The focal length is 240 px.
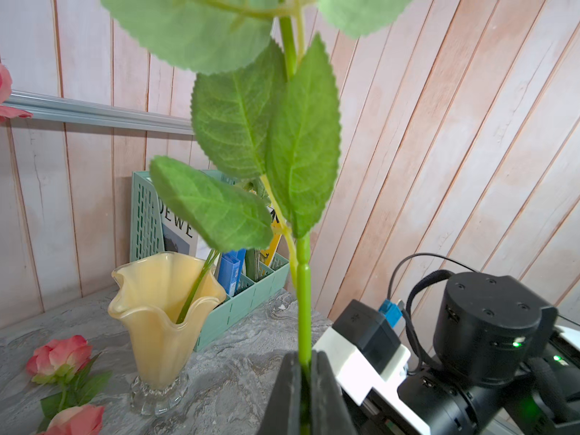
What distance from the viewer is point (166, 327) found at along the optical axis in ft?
1.017

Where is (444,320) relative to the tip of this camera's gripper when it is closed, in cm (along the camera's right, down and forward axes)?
(11.9, 2.5, 9.3)

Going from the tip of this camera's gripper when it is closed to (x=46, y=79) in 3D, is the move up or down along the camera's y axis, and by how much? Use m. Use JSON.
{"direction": "up", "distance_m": 0.256}

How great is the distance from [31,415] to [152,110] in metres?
0.524

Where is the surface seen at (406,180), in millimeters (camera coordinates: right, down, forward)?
(288, -84, 582)

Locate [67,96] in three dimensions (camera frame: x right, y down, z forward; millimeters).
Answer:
(-372, -190, 437)

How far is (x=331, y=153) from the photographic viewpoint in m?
0.070

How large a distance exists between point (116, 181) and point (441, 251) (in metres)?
0.754

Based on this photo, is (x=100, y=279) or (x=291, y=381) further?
(x=100, y=279)

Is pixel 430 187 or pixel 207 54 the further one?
pixel 430 187

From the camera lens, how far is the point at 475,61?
48.1 centimetres

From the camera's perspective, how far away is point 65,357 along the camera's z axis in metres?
0.399

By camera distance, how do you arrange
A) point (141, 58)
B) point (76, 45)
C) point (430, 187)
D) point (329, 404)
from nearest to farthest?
1. point (329, 404)
2. point (76, 45)
3. point (141, 58)
4. point (430, 187)

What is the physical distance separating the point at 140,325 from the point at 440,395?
1.087 ft

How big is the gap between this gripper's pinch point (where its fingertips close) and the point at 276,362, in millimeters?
507

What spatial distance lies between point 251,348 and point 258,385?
0.266ft

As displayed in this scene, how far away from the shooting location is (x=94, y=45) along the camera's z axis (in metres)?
0.439

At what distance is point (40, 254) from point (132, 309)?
34.1cm

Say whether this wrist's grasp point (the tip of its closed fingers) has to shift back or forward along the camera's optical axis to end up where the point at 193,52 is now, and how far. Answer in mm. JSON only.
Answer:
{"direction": "back", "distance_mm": 29}

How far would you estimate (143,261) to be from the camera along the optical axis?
0.369 m

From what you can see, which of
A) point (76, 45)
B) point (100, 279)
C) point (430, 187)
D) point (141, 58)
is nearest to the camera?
point (76, 45)

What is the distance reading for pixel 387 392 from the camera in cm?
14.1

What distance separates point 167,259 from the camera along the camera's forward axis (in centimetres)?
39.8

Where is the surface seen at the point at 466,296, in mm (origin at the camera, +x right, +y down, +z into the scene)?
(134, 56, 175)

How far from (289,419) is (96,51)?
1.953 feet

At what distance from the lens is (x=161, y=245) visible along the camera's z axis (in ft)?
1.657

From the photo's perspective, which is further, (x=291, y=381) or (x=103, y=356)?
(x=103, y=356)
